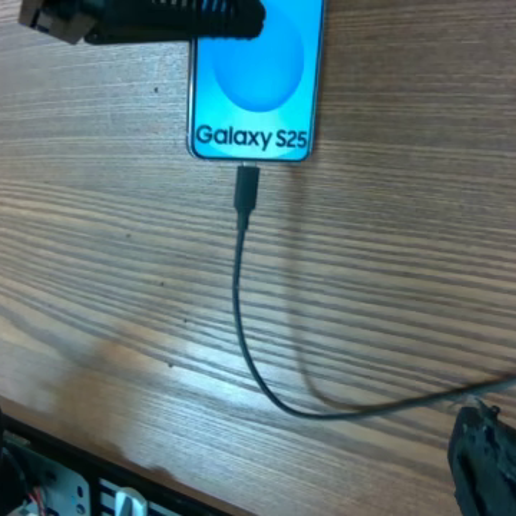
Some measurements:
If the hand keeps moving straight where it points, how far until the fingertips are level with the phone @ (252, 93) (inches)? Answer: 7.5 in or so.
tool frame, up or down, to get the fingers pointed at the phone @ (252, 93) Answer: The gripper should go up.
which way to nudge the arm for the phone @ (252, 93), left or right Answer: For the phone @ (252, 93), it's right.
